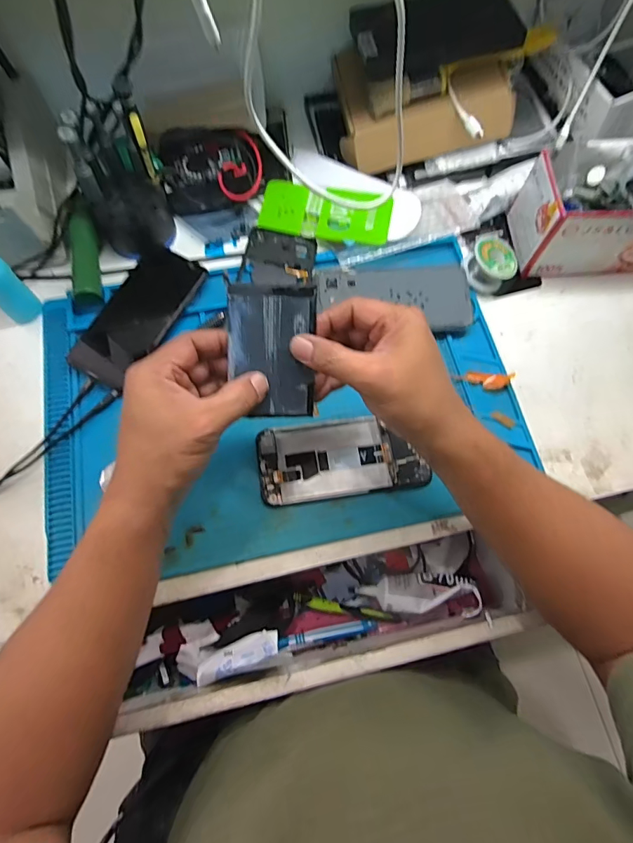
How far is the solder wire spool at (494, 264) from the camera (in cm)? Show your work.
Edges: (491, 233), (491, 295)
True size ≈ 7.1 cm
Size in the image = 295 - 233 = 62 px
Focal length ≈ 440 px
Distance from the camera = focal length · true size / size in the image = 440 · 7.1 / 62 = 50.4 cm
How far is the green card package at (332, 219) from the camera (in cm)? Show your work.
Edges: (261, 206), (390, 223)
True size ≈ 15.6 cm
Size in the image = √((390 - 261)² + (223 - 206)²) = 130 px
Distance from the camera = focal length · true size / size in the image = 440 · 15.6 / 130 = 52.8 cm
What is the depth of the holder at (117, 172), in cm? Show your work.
Edges: (90, 103), (142, 256)
True size ≈ 17.0 cm
Size in the image = √((142 - 90)² + (256 - 103)²) = 162 px
Distance from the camera = focal length · true size / size in the image = 440 · 17.0 / 162 = 46.2 cm
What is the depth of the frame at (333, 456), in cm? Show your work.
Edges: (260, 491), (429, 467)
True size ≈ 17.2 cm
Size in the image = √((429 - 260)² + (491 - 467)²) = 171 px
Distance from the camera = focal length · true size / size in the image = 440 · 17.2 / 171 = 44.3 cm
